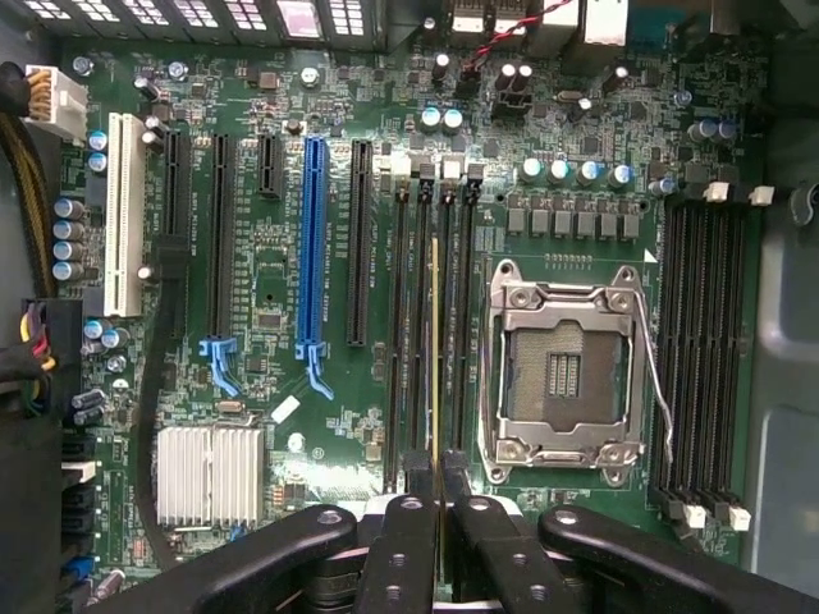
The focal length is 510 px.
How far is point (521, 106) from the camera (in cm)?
21.7
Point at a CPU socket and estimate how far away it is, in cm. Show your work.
Location: (561, 344)
Opposite edges: (560, 466), (565, 284)
Size in the image = sqrt((565 - 560)**2 + (466 - 284)**2) = 182 px
Real size ~ 8.3 cm
Depth = focal length * real size / size in the image = 510 * 8.3 / 182 = 23.3 cm
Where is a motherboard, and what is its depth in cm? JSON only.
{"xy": [428, 179], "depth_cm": 20.9}
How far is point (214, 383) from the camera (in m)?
0.228
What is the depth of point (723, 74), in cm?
23.1
